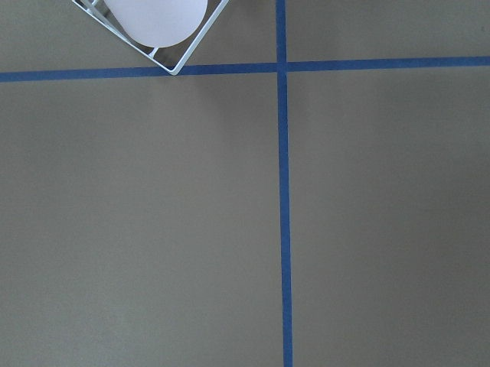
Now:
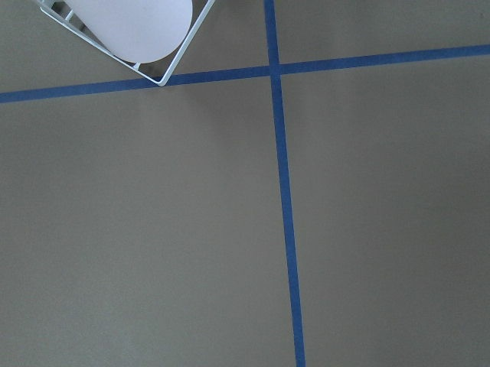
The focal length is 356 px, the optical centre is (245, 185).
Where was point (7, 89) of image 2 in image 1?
[29, 68]
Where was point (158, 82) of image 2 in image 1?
[171, 70]
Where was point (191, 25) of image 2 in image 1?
[205, 19]
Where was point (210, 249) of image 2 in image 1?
[208, 234]
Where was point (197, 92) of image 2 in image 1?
[206, 83]
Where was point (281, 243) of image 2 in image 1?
[276, 233]
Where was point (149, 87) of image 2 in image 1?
[162, 75]
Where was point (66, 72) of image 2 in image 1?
[85, 56]
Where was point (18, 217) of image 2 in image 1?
[28, 190]
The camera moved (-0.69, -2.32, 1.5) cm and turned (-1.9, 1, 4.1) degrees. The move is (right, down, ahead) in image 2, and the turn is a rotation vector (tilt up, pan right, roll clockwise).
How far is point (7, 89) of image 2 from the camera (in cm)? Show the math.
Match in image 1: (29, 68)
Lens distortion: small
Without the rotation = (29, 68) rotated by (1.9, -1, -4.1) degrees = (10, 70)
Disparity in y = 70 − 89 = -19 px
Pixels from centre = 70 − 185 = -115 px
Depth = (focal length × move down − pixels from centre × move ahead) / disparity = (356 × (-2.32) − (-115) × 1.5) / (-19) = (-825.92 − (-172.5)) / (-19) = -653.42 / (-19) = 34.4 cm
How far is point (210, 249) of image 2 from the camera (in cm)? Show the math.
Match in image 1: (208, 234)
Lens distortion: small
Without the rotation = (208, 234) rotated by (1.9, -1, -4.1) degrees = (205, 225)
Disparity in y = 225 − 249 = -24 px
Pixels from centre = 225 − 185 = 40 px
Depth = (focal length × move down − pixels from centre × move ahead) / disparity = (356 × (-2.32) − 40 × 1.5) / (-24) = (-825.92 − 60) / (-24) = -885.92 / (-24) = 36.9 cm
